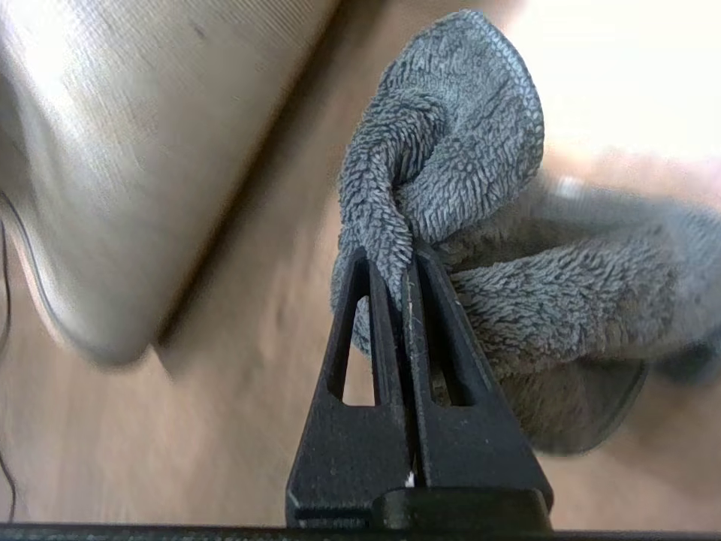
Q1. Please report the distance between the lens and the point at [181, 28]. Use meters. Format: JSON
A1. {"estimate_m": 0.240}

Q2. Ranking the point at [413, 153] and the point at [279, 43] by distance from the camera, which comes out farther? Format: JSON
A2. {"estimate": "point at [279, 43]"}

Q3. Compare the point at [508, 165] with the point at [154, 62]: which one is closer to the camera? Format: JSON
A3. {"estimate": "point at [508, 165]"}

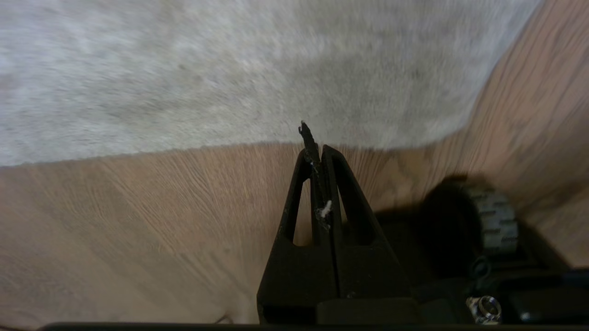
Q4. Please report the distance between the lens and the wheel at [494, 221]. Use meters. Format: JSON
A4. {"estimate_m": 0.397}

Q5. Ranking the point at [177, 17] and the point at [283, 157] by distance from the camera, which comes out farther? Format: JSON
A5. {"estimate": "point at [283, 157]"}

Q6. Compare the point at [169, 170] with the point at [176, 276]: which one is closer to the camera? Format: JSON
A6. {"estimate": "point at [169, 170]"}

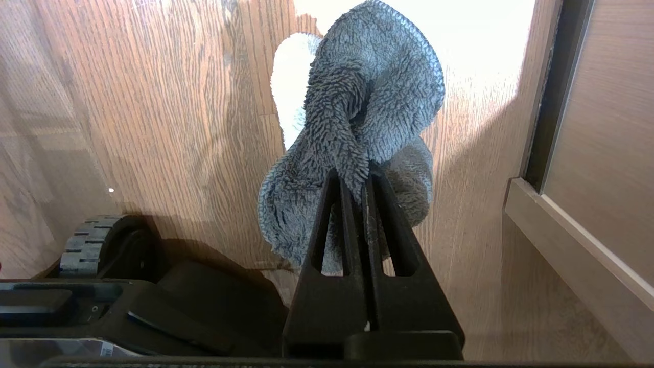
Q7. Please report the distance between the lens and the point at [215, 346]. Use meters. Format: JSON
A7. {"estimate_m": 0.378}

Q8. Ranking the point at [610, 154] and the point at [98, 243] by distance from the camera, which comes out farther? Format: JSON
A8. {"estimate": "point at [98, 243]"}

Q9. Compare the point at [627, 79] with the point at [533, 106]: which one is closer to the camera? Format: JSON
A9. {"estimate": "point at [627, 79]"}

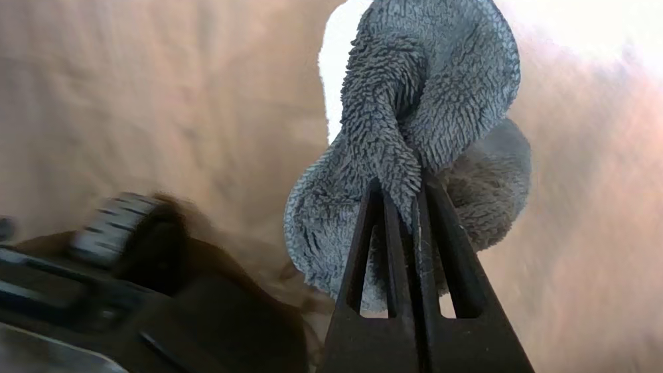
Q10. Please report the distance between the lens and the point at [184, 199]. Use meters. Format: JSON
A10. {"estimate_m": 0.555}

Q11. Ranking the point at [96, 12] and the grey fluffy cloth at [433, 73] by distance from the camera, which comes out farther? Format: JSON
A11. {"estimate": "point at [96, 12]"}

Q12. Compare the point at [600, 66] with the point at [423, 131]: which one is closer to the camera? Format: JSON
A12. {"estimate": "point at [423, 131]"}

